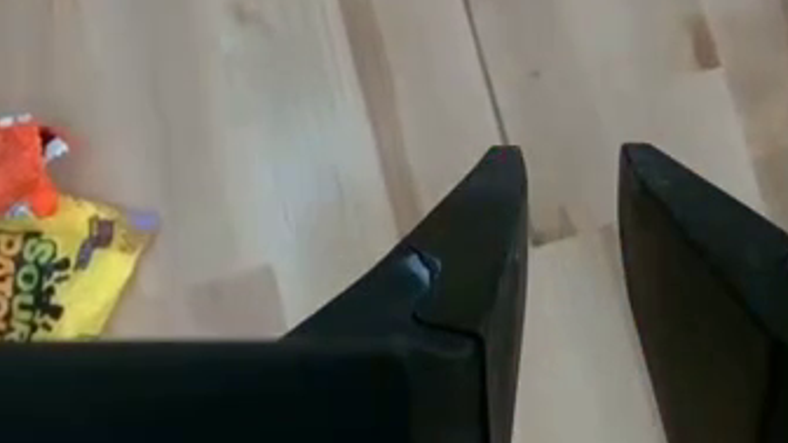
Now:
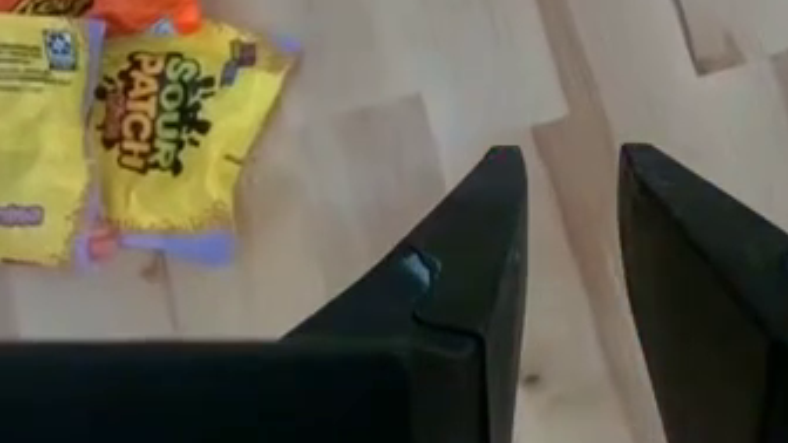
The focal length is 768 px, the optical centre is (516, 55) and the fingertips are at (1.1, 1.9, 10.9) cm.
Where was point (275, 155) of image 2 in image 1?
[128, 330]
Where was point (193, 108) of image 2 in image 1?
[47, 293]
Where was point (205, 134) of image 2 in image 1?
[57, 320]
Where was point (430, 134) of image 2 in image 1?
[279, 304]
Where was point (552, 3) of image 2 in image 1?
[398, 177]
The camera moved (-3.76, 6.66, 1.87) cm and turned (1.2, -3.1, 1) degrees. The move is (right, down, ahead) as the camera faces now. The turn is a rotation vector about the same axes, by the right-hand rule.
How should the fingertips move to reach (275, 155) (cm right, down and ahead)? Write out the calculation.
Same point in image 1: (128, 330)
Lens distortion: small
With the camera's turn undone = (128, 330) rotated by (-1.2, 3.1, -1) degrees = (181, 347)
Parallax in y = 347 - 155 = 192 px
Pixels from centre = 347 - 55 = 292 px
Depth = (focal length · move down - pixels from centre · move ahead) / parallax = (768 · 6.66 - 292 · 1.87) / 192 = (5114.88 - 546.04) / 192 = 4568.84 / 192 = 23.8 cm
Right of the camera = (x - centre x) · depth / focal length = (275 - 516) · 23.8 / 768 = -7.5 cm
Down from the camera = (y - centre y) · depth / focal length = (155 - 55) · 23.8 / 768 = 3.1 cm
From the fingertips = (right, down, depth) - fingertips = (-7.5, 3.1, 23.8) - (1.1, 1.9, 10.9) = (-8.6, 1.2, 12.9) cm
Between the fingers? no
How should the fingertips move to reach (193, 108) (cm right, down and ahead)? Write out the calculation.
Same point in image 1: (47, 293)
Lens distortion: small
With the camera's turn undone = (47, 293) rotated by (-1.2, 3.1, -1) degrees = (104, 311)
Parallax in y = 311 - 108 = 203 px
Pixels from centre = 311 - 55 = 256 px
Depth = (focal length · move down - pixels from centre · move ahead) / parallax = (768 · 6.66 - 256 · 1.87) / 203 = (5114.88 - 478.72) / 203 = 4636.16 / 203 = 22.8 cm
Right of the camera = (x - centre x) · depth / focal length = (193 - 516) · 22.8 / 768 = -9.6 cm
Down from the camera = (y - centre y) · depth / focal length = (108 - 55) · 22.8 / 768 = 1.6 cm
From the fingertips = (right, down, depth) - fingertips = (-9.6, 1.6, 22.8) - (1.1, 1.9, 10.9) = (-10.7, -0.3, 11.9) cm
Between the fingers? no
